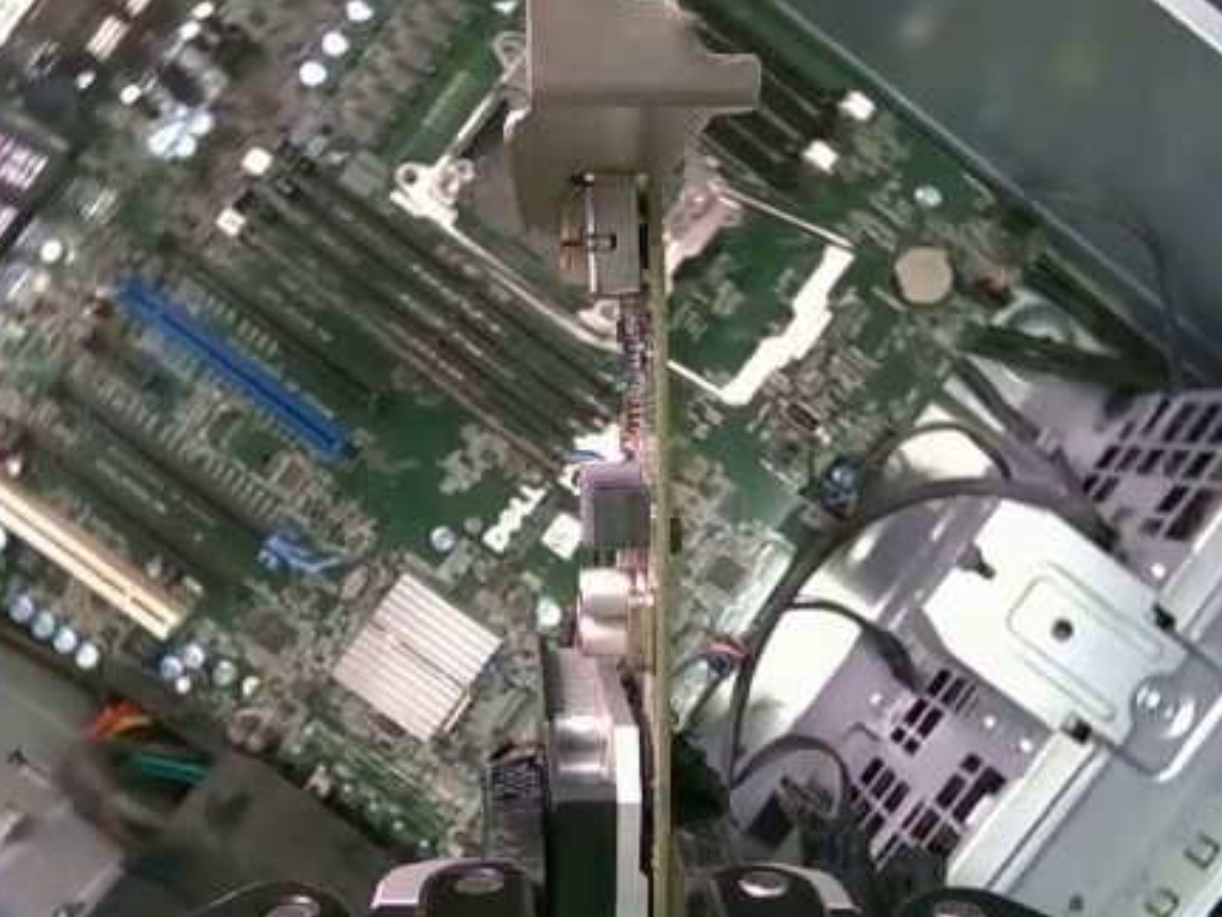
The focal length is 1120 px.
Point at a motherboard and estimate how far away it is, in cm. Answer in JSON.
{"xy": [250, 437], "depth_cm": 38.2}
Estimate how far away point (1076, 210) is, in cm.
36.3
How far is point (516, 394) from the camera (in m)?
0.381
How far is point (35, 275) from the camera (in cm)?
37.8
